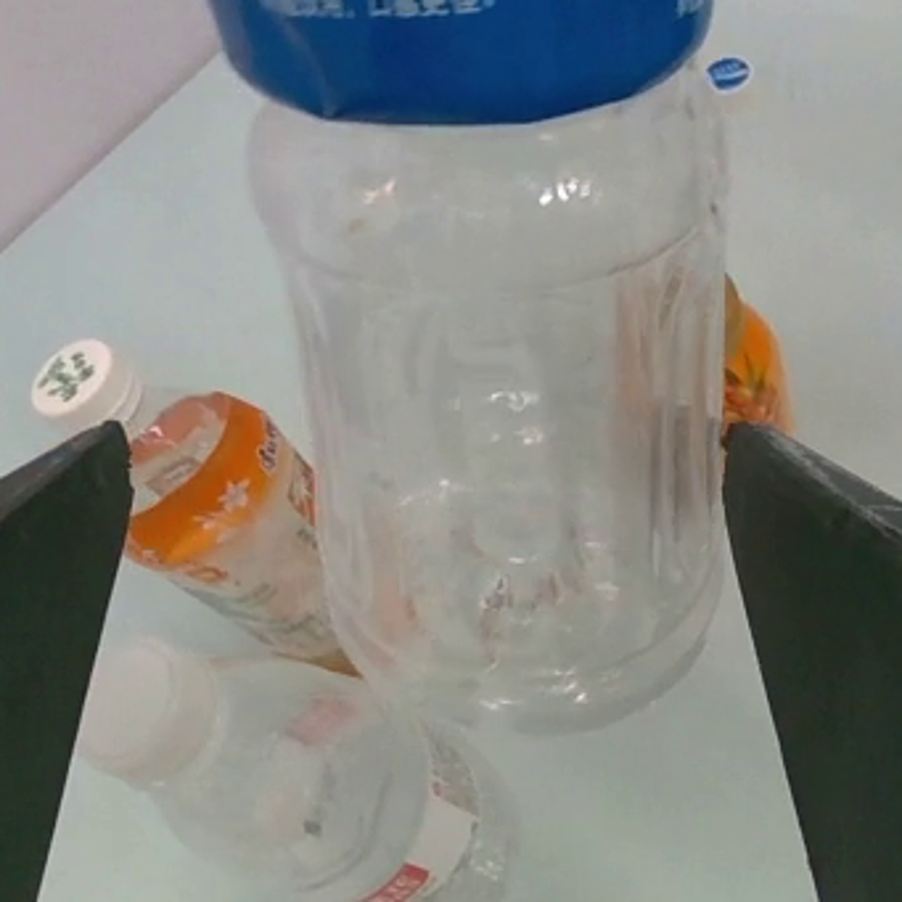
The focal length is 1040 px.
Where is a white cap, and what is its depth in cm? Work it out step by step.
Location: (149, 718)
Endpoints: (130, 782), (168, 647)
Apparent span = √((168 − 130)² + (782 − 647)²) = 140 px
Physical span ≈ 3.1 cm
Distance = focal length × physical span ÷ apparent span = 1040 × 3.1 ÷ 140 = 23.0 cm
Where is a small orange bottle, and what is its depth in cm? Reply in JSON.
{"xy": [755, 374], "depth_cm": 38.5}
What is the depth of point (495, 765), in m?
0.416
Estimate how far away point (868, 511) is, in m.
0.106
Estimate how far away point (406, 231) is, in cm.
11.4
